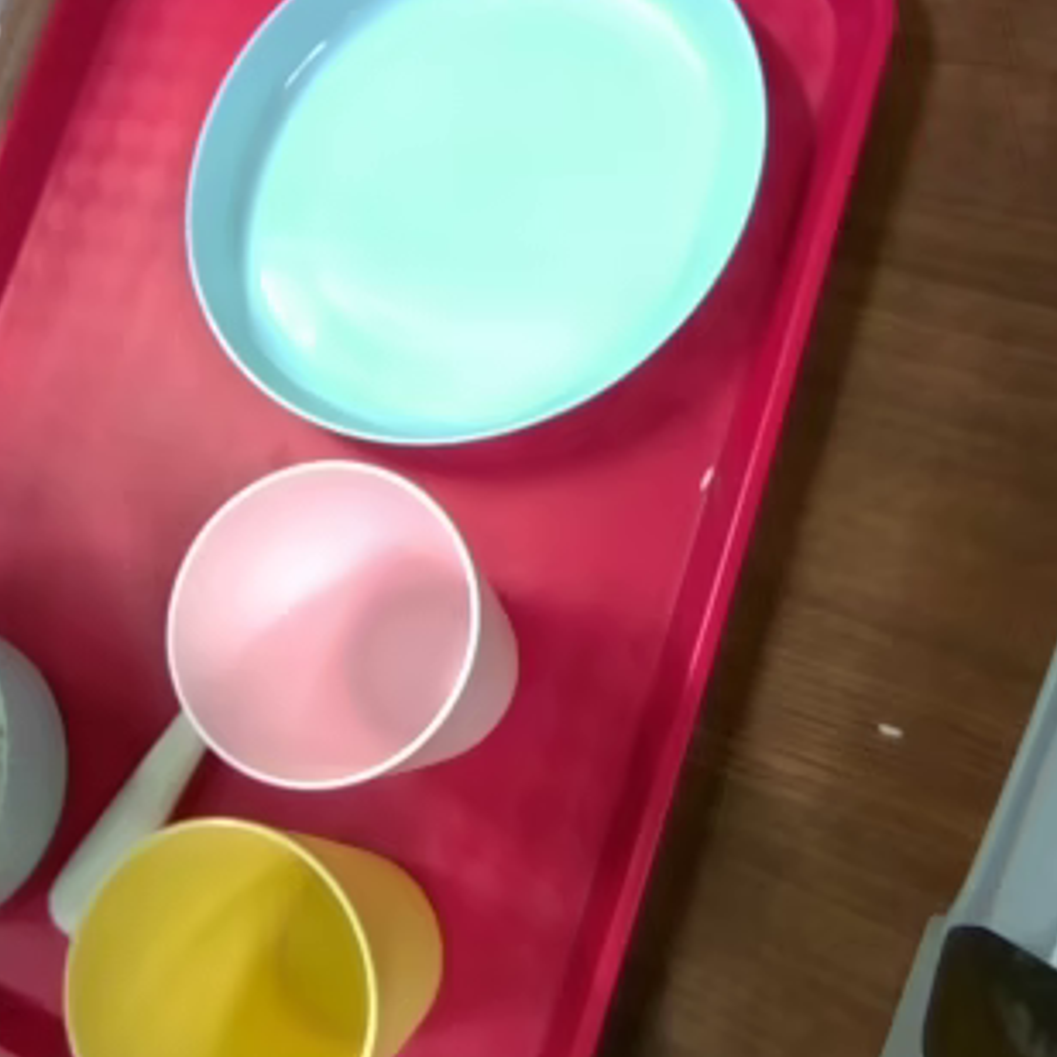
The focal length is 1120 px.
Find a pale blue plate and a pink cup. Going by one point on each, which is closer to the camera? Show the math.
Pale blue plate: at (478, 156), depth: about 36.1 cm
Pink cup: at (334, 636), depth: about 25.8 cm
Comparison: 25.8 < 36.1
Closer: pink cup
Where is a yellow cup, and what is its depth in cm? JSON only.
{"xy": [259, 955], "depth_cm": 31.6}
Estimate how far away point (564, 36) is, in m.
0.360
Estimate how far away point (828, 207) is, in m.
0.310
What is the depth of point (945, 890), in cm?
28.1
